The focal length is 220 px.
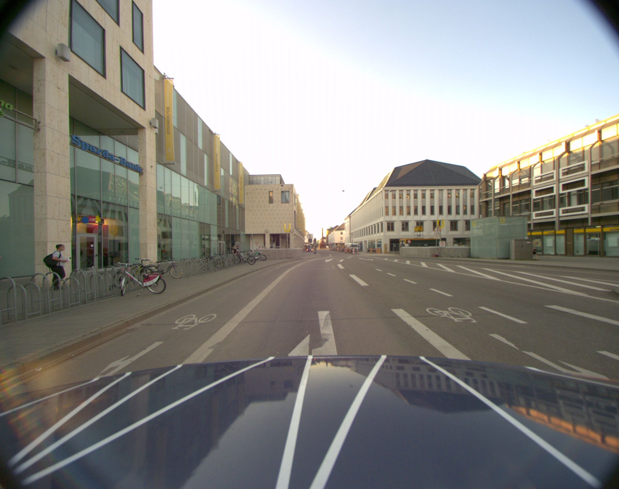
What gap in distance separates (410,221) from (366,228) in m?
15.8

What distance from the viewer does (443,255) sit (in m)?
24.1

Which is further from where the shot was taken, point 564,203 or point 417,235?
point 417,235

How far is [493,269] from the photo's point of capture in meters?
13.2

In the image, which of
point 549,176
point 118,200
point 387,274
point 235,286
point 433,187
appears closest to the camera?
point 235,286

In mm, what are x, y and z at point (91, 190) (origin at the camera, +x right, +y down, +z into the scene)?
(-13642, -3481, 13513)

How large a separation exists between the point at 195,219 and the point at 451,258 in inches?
1105

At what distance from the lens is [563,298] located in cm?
574

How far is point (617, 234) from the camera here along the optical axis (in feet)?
65.3

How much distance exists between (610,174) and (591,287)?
2353 centimetres

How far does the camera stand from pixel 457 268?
13.8 metres

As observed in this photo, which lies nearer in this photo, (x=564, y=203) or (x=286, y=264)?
(x=286, y=264)

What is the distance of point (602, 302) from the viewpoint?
5.30m

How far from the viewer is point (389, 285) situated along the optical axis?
27.0 ft

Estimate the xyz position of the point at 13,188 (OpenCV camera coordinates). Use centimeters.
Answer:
(-1365, -268, 999)

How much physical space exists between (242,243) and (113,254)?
18701 millimetres

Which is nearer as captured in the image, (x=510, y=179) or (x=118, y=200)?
(x=118, y=200)

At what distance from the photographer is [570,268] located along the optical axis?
41.8 ft

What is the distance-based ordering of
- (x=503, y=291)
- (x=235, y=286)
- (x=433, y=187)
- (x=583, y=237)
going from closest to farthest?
(x=503, y=291) → (x=235, y=286) → (x=583, y=237) → (x=433, y=187)

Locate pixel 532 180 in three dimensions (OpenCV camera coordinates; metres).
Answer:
(26.13, -7.82, 25.58)

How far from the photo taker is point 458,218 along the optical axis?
141ft

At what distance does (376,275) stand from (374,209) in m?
43.1

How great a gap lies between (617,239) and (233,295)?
3327 cm
